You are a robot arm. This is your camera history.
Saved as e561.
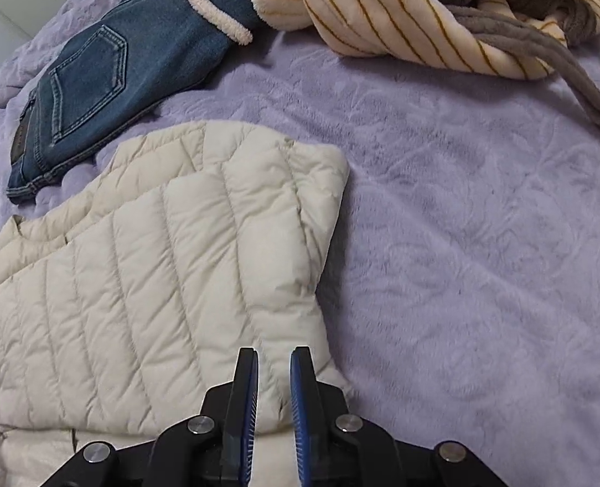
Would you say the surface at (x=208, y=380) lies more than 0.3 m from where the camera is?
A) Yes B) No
B) No
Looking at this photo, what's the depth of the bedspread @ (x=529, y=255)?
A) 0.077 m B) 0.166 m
B) 0.166 m
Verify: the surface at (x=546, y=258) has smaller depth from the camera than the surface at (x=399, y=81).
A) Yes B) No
A) Yes
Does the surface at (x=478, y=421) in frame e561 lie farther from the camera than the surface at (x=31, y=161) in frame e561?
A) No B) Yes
A) No
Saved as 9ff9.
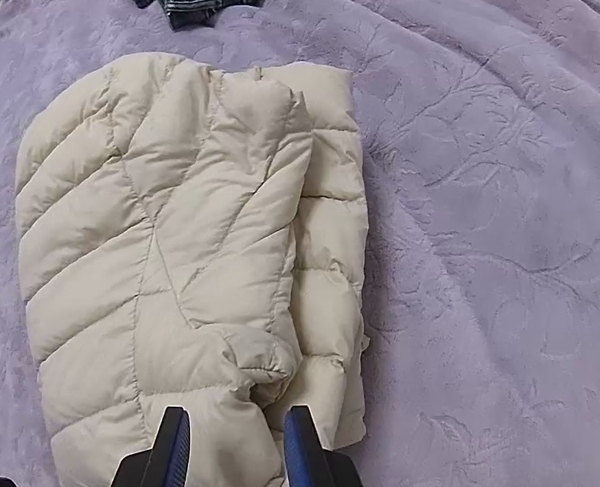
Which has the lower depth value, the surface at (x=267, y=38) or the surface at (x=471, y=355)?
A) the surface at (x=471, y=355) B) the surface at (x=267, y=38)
A) the surface at (x=471, y=355)
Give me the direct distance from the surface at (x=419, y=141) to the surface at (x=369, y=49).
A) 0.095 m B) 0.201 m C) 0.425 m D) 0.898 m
A) 0.095 m
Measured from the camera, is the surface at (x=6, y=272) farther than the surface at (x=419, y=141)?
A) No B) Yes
B) Yes
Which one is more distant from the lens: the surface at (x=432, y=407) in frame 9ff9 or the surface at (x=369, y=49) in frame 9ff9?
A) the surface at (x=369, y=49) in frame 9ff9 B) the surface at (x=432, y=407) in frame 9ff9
A) the surface at (x=369, y=49) in frame 9ff9
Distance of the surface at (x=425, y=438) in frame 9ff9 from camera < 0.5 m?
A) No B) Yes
B) Yes
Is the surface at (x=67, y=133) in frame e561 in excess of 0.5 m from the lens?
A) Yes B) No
B) No
